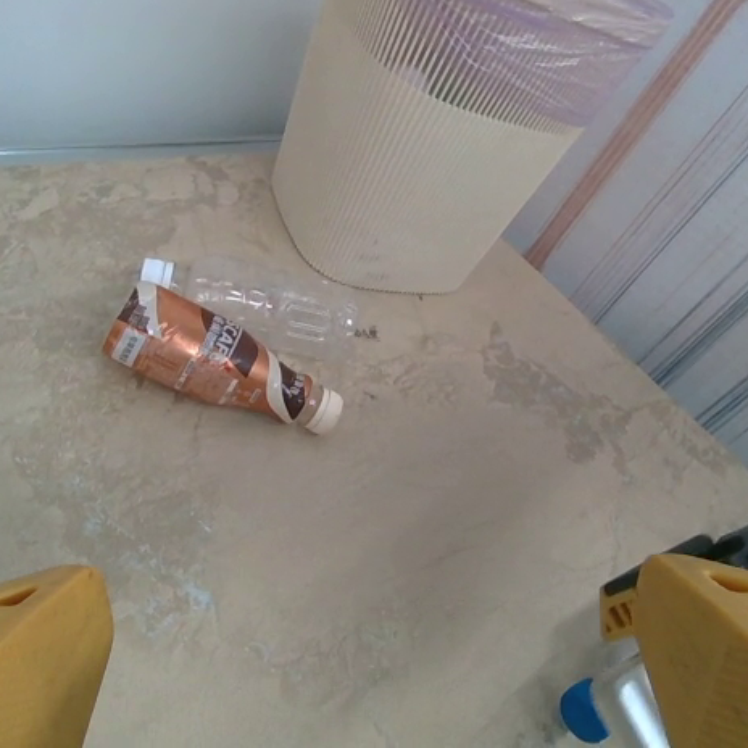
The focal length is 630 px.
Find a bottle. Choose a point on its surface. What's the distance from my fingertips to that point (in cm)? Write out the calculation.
Where the fingertips would meet: at (366, 586), depth: about 9.4 cm
Bottle: at (165, 337), depth: about 39.6 cm
Forward = object depth - fingertip depth = 39.6 - 9.4 = 30.2 cm
Right of the fingertips: about -12.4 cm
Down from the fingertips: about -4.6 cm
Straight-line distance = sqrt(forward^2 + right^2 + down^2) = sqrt(30.2^2 + (-12.4)^2 + (-4.6)^2) = 33.0 cm
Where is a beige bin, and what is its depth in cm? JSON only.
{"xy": [411, 155], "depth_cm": 49.9}
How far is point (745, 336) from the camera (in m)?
0.70
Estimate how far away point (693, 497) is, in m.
0.60
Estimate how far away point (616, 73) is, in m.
0.49
